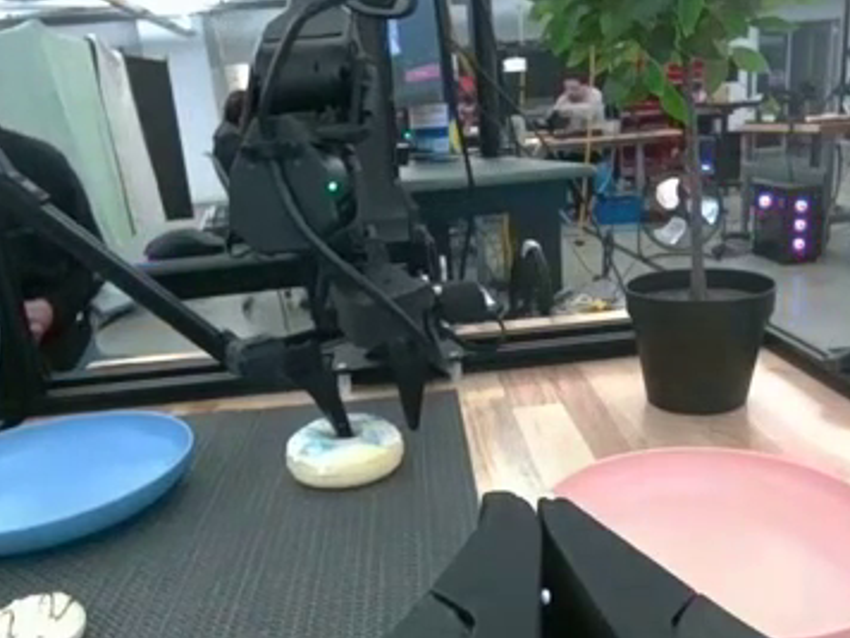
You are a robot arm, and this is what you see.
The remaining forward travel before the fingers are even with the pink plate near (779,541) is 27.7 cm.
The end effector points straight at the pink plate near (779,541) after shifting 16.6 cm right and 17.0 cm down.
